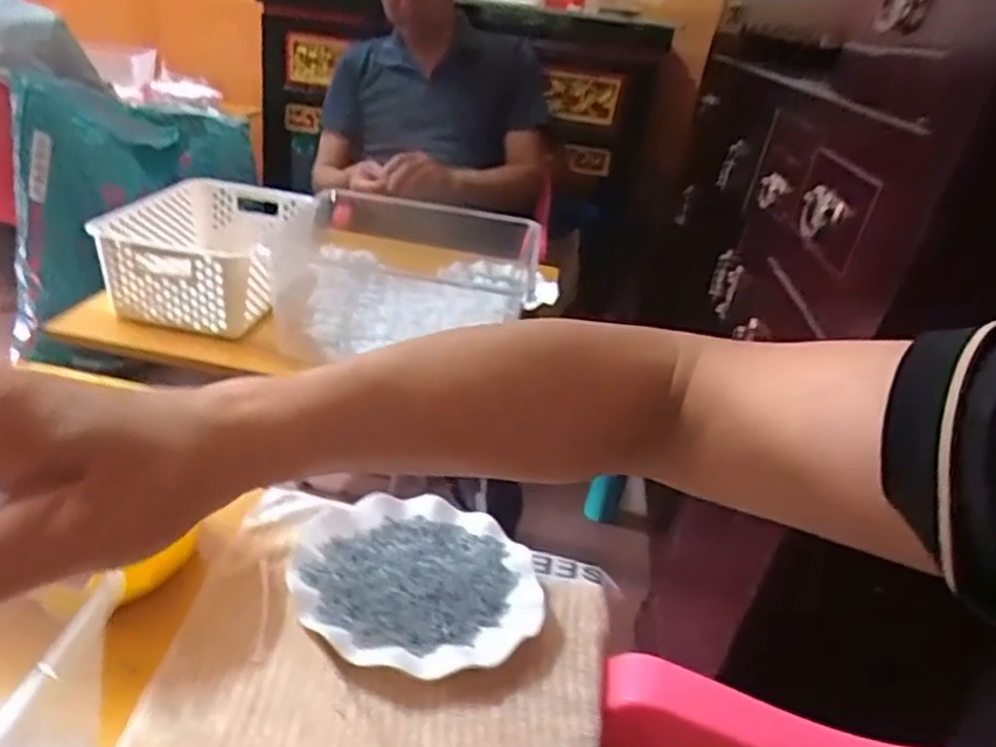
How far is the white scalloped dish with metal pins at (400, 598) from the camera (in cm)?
55.5
